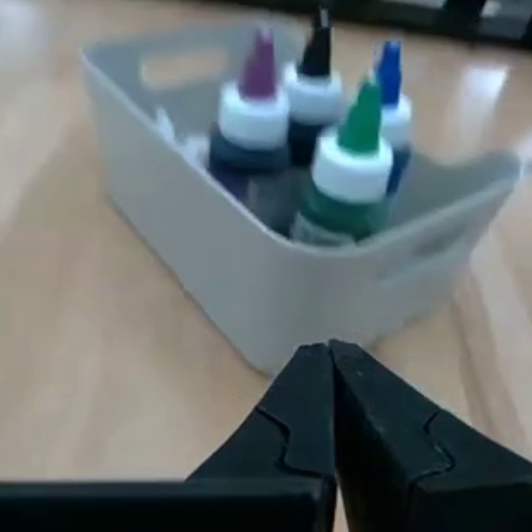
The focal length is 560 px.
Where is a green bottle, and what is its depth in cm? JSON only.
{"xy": [344, 203], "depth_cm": 20.7}
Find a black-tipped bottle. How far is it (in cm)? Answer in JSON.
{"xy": [309, 79], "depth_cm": 24.0}
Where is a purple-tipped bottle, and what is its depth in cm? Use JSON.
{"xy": [249, 141], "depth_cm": 23.4}
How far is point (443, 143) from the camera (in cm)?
44.8
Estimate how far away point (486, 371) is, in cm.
27.5
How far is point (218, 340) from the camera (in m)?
0.262
